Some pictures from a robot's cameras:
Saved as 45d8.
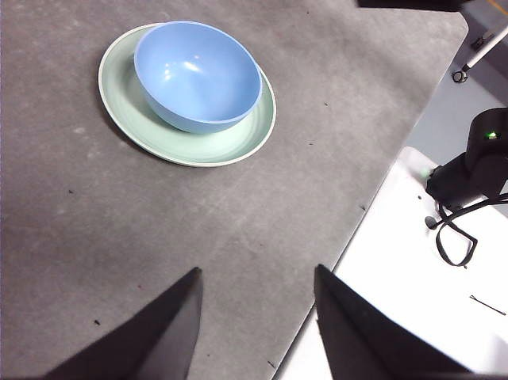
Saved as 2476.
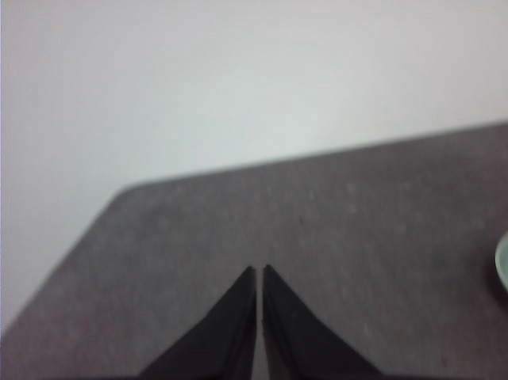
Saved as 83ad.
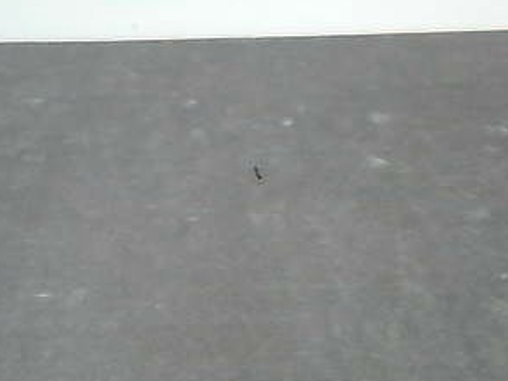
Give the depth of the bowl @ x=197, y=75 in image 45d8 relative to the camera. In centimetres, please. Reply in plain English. The camera sees the bowl @ x=197, y=75 in image 45d8 at a depth of 44.1 cm.
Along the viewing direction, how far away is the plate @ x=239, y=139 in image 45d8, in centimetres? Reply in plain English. The range from the camera to the plate @ x=239, y=139 in image 45d8 is 42.5 cm.
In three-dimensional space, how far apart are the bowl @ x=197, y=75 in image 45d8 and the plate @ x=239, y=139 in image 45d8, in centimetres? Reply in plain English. A string stretched from the bowl @ x=197, y=75 in image 45d8 to the plate @ x=239, y=139 in image 45d8 would measure 9.7 cm.
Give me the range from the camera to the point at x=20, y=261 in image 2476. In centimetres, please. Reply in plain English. The point at x=20, y=261 in image 2476 has a depth from the camera of 79.7 cm.
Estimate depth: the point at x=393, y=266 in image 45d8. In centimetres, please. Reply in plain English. The photo places the point at x=393, y=266 in image 45d8 at a depth of 43.1 cm.
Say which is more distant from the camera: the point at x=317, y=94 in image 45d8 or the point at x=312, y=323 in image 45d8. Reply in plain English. Of the point at x=317, y=94 in image 45d8 and the point at x=312, y=323 in image 45d8, the one with the larger depth is the point at x=317, y=94 in image 45d8.
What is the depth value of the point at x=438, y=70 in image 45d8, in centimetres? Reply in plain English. The camera sees the point at x=438, y=70 in image 45d8 at a depth of 66.3 cm.
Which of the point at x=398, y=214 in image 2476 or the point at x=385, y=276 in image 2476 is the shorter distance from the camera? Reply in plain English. Between the point at x=398, y=214 in image 2476 and the point at x=385, y=276 in image 2476, the one that comes first in depth is the point at x=385, y=276 in image 2476.
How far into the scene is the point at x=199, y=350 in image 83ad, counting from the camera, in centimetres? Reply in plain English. The photo places the point at x=199, y=350 in image 83ad at a depth of 32.2 cm.
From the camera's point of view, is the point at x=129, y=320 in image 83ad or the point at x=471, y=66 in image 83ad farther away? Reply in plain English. Of the point at x=471, y=66 in image 83ad and the point at x=129, y=320 in image 83ad, the more distant from the viewpoint is the point at x=471, y=66 in image 83ad.
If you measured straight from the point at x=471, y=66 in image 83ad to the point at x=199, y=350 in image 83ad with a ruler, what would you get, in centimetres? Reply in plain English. The segment joining the point at x=471, y=66 in image 83ad and the point at x=199, y=350 in image 83ad has a length of 42.0 cm.
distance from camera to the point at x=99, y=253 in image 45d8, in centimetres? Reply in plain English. The distance from the camera to the point at x=99, y=253 in image 45d8 is 32.0 cm.
